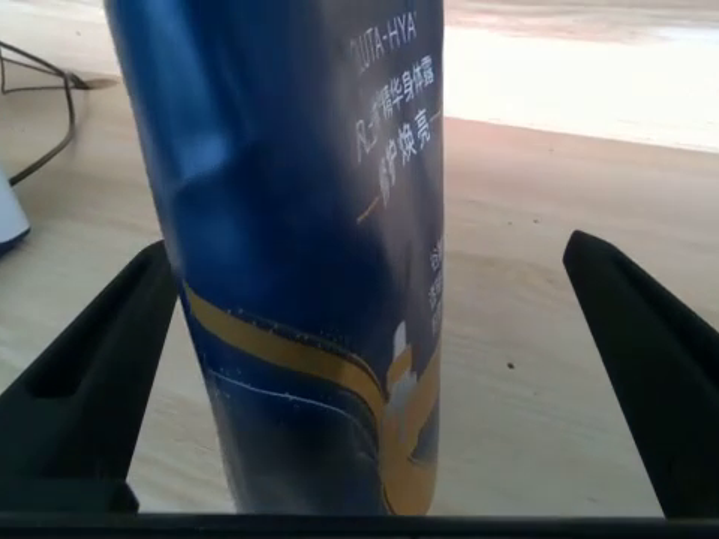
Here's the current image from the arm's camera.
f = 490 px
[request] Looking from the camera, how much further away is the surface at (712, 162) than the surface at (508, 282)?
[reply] ~4in
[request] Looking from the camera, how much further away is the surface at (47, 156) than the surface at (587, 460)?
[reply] ~8in
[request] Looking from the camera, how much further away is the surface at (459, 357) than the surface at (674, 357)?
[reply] ~5in
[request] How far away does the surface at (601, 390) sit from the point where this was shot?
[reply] ~7in
